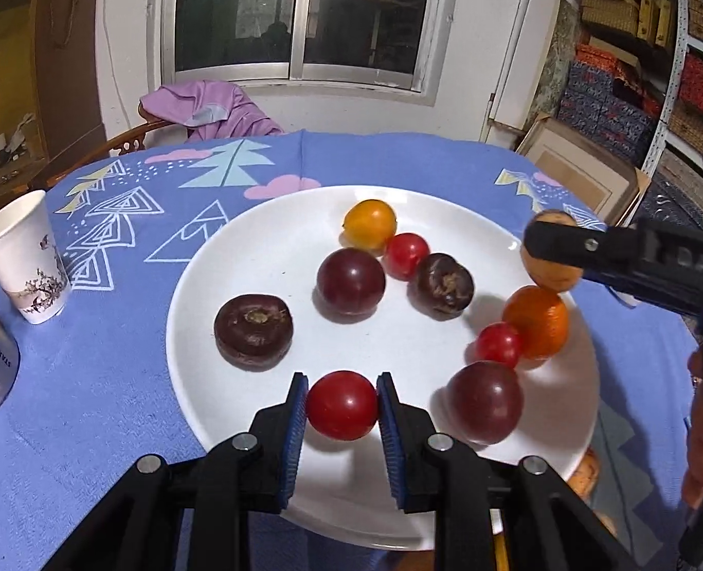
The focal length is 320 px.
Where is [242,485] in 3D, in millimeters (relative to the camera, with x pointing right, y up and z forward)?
(-27, -49, 63)

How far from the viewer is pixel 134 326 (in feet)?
0.556

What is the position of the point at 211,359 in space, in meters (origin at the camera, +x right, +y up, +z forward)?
(-0.071, -0.037, 0.146)

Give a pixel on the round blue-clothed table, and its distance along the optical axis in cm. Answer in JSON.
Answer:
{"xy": [89, 378], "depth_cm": 13.6}

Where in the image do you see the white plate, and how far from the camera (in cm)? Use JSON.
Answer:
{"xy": [264, 234], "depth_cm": 21.7}

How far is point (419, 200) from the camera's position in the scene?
0.861 feet

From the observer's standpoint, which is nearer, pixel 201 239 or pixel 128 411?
pixel 128 411

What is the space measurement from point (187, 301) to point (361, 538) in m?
0.139

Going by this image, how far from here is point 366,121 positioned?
3.921ft

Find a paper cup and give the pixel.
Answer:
(22, 257)

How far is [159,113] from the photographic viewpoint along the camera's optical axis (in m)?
0.733

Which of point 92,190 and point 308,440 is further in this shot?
point 92,190

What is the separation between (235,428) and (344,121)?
1.293m

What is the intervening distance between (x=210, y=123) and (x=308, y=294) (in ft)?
2.807

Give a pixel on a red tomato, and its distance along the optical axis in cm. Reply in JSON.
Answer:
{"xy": [342, 405], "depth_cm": 11.1}

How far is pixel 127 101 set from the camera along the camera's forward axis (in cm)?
85.2

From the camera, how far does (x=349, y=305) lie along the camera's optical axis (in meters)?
0.175

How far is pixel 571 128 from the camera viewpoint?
1.038 metres

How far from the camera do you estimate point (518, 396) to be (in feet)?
0.399

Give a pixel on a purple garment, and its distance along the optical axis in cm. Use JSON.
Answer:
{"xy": [212, 110], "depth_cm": 76.7}

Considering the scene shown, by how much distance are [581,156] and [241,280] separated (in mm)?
1407

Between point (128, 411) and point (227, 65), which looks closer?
point (128, 411)
